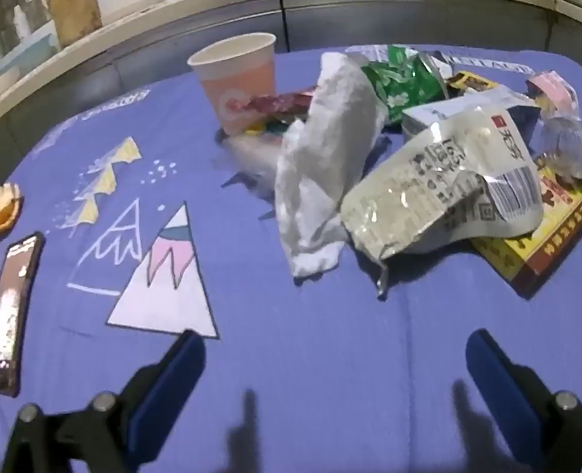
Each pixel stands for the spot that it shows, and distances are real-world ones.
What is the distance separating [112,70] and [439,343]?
0.772 metres

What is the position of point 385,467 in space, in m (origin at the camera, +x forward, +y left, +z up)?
(0.107, -0.038, -0.101)

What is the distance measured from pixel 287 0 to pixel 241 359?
656 millimetres

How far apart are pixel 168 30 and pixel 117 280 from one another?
575mm

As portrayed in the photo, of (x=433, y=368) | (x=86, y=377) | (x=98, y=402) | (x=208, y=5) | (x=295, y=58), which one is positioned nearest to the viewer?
(x=98, y=402)

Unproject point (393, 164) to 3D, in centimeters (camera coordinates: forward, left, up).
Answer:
(16.7, -5.6, 4.0)

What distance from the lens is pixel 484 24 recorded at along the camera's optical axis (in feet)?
1.819

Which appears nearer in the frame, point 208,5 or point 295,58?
point 295,58

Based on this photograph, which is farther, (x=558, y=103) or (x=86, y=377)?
(x=558, y=103)

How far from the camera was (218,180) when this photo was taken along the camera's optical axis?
0.822 feet

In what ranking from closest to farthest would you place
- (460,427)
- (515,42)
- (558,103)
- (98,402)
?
(98,402)
(460,427)
(558,103)
(515,42)

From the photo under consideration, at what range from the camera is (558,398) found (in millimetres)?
52

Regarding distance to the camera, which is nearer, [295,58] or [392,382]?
[392,382]

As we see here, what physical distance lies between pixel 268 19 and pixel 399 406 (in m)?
0.682

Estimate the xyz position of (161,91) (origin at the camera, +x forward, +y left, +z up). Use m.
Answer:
(0.455, 0.219, 0.237)

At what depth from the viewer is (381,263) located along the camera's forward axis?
15.1 centimetres

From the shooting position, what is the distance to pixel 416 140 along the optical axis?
0.161 meters

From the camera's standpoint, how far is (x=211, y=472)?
4.64 inches

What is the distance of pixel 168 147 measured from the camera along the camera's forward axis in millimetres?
314

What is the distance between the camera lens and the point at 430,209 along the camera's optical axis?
0.146m

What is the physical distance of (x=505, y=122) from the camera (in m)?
0.146

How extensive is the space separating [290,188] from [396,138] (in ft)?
0.433

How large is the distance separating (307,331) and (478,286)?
10.0cm
